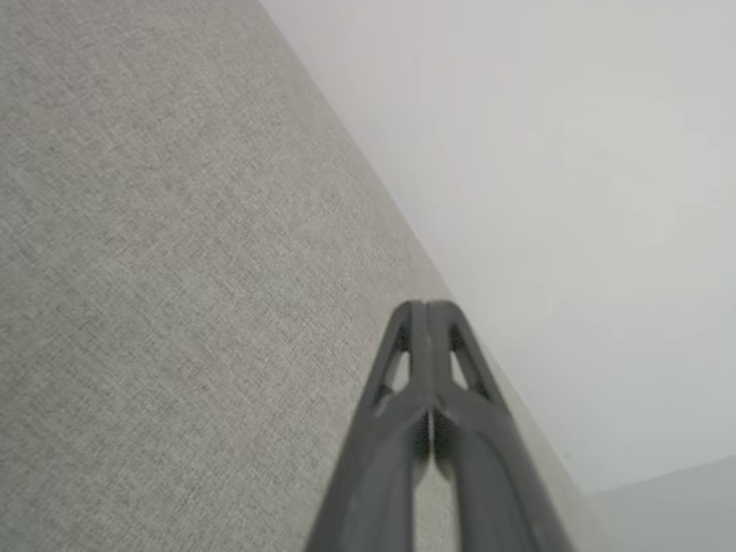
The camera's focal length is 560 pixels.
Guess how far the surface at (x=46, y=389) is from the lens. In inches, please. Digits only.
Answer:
7
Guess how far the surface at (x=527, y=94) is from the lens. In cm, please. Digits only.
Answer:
55
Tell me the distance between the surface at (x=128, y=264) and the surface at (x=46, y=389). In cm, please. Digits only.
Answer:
5
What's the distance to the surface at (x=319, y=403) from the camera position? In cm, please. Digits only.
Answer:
26
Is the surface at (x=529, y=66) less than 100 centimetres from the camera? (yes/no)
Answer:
yes
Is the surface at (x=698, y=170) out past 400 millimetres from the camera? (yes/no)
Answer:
yes
